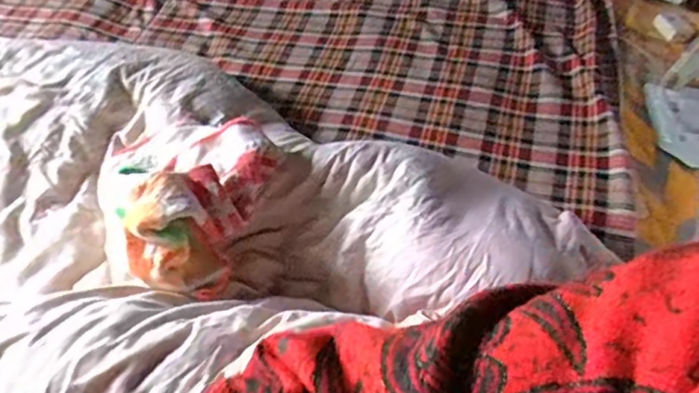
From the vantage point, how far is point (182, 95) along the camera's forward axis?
80.8 cm

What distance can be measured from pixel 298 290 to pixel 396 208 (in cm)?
15.2

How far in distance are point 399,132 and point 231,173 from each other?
30.6cm

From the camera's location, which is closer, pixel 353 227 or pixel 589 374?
pixel 589 374

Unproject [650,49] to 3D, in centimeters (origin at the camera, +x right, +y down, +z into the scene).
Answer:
(47.9, -23.3, 90.4)

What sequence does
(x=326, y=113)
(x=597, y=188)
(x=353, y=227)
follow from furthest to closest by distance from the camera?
(x=326, y=113), (x=597, y=188), (x=353, y=227)

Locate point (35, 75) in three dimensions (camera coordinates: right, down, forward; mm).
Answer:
(-473, -183, 857)

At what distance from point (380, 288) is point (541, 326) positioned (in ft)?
1.38

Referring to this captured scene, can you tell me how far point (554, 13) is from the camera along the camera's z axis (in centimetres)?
97.0

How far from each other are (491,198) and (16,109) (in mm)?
679

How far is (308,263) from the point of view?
0.65m

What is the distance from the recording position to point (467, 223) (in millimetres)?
578

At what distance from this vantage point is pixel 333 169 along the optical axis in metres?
0.65

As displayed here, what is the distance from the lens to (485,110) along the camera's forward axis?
33.47 inches

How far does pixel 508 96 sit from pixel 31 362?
709 millimetres

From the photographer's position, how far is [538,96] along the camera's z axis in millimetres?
854

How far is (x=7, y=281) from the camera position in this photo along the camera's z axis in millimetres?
692

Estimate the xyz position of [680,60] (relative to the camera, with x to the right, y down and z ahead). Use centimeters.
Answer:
(49.5, -20.3, 85.0)

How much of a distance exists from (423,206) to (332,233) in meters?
0.11

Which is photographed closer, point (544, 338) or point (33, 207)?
point (544, 338)

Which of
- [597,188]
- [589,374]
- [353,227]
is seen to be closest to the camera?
[589,374]

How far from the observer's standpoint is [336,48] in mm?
986

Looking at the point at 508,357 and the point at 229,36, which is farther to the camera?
the point at 229,36
